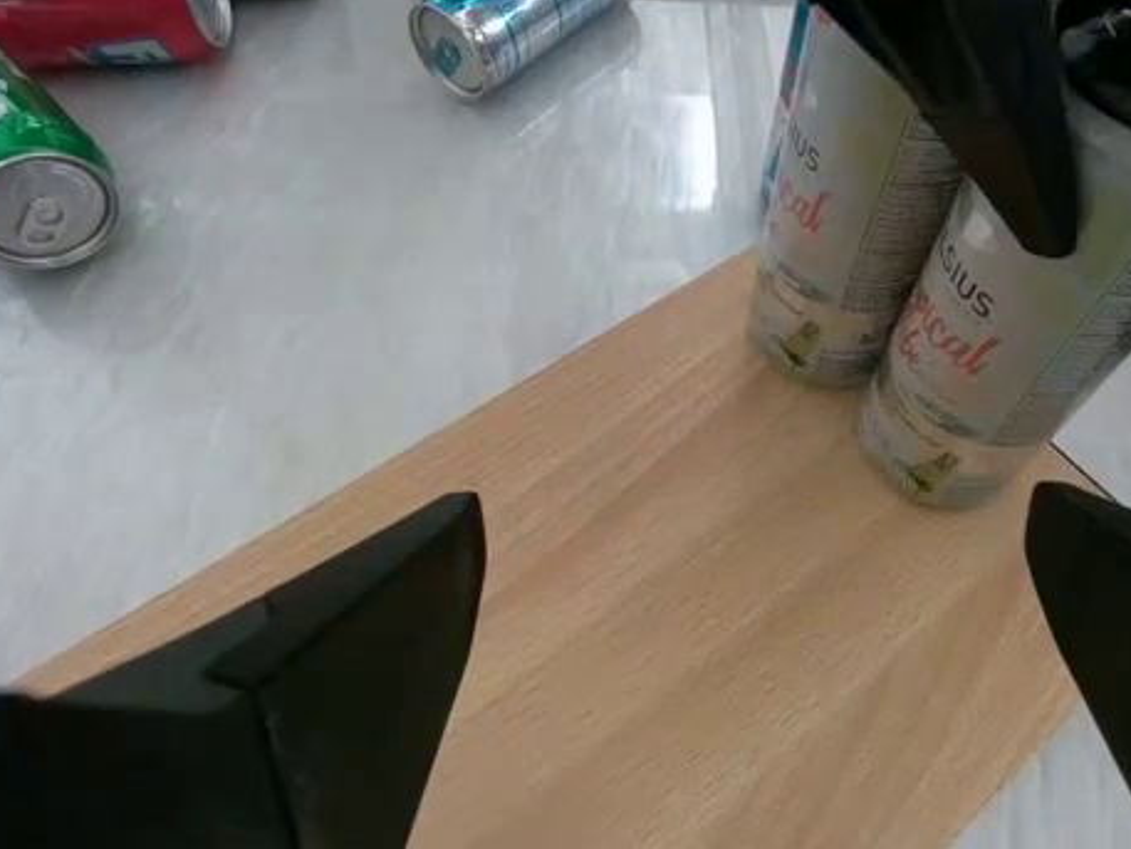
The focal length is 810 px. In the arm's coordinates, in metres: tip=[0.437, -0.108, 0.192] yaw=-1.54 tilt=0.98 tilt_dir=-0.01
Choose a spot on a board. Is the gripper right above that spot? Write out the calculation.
Board: pixel (753, 575)
Where the gripper would land: (683, 764)
Offset right in the image ≈ 0.022 m
Offset up in the image ≈ 0.055 m
Image right, in the arm's axes = (cos(yaw), sin(yaw)) = (cos(-1.54), sin(-1.54)) = (0.031, -1.000)
Image up, in the arm's axes = (-sin(yaw), cos(yaw)) = (1.000, 0.031)
Move = offset right × image right + offset up × image up = 0.022 × (0.031, -1.000) + 0.055 × (1.000, 0.031) = (0.056, -0.020) m
Goal = tip + move = (0.437, -0.108) + (0.056, -0.020) = (0.493, -0.128) m
Distance to move = √(0.056² + (-0.020)²) = 0.059 m
Lined up (within 0.02 m)? 0.059 ≥ 0.02, so no
